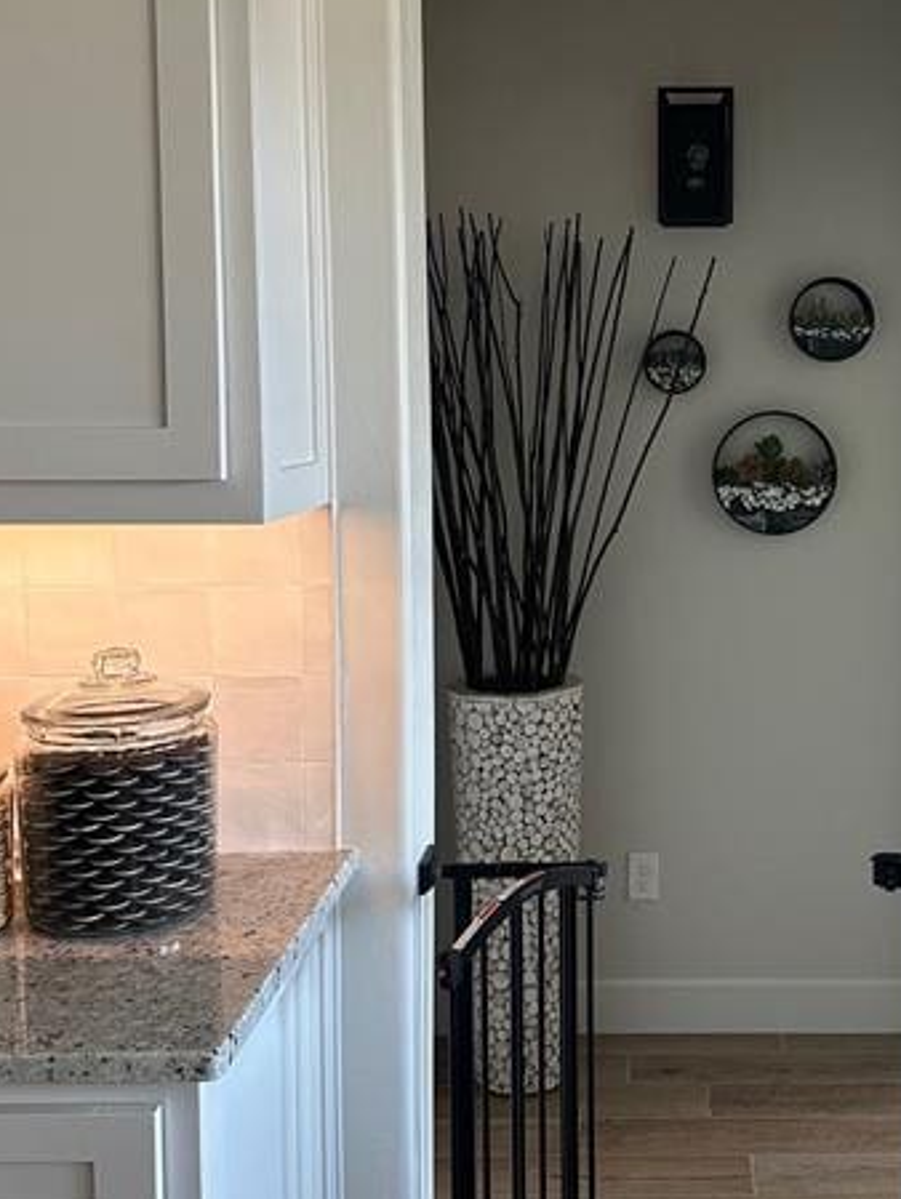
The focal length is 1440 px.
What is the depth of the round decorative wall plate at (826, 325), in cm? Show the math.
Opposite edges: (786, 320), (877, 320)
True size ≈ 21.4 cm
Size in pixels = 877 - 786 = 91 px
Distance from the camera = focal length · true size / size in pixels = 1440 · 21.4 / 91 = 338.6 cm
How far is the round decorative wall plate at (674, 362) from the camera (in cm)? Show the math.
Opposite edges: (674, 328), (674, 397)
True size ≈ 16.3 cm
Size in pixels = 397 - 328 = 69 px
Distance from the camera = focal length · true size / size in pixels = 1440 · 16.3 / 69 = 340.2 cm
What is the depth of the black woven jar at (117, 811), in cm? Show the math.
Opposite edges: (117, 647), (117, 939)
True size ≈ 36.5 cm
Size in pixels = 939 - 647 = 292 px
Distance from the camera = focal length · true size / size in pixels = 1440 · 36.5 / 292 = 180.0 cm
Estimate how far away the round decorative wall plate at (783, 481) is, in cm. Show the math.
Opposite edges: (710, 473), (839, 473)
True size ≈ 30.6 cm
Size in pixels = 839 - 710 = 129 px
Distance from the camera = focal length · true size / size in pixels = 1440 · 30.6 / 129 = 341.6 cm
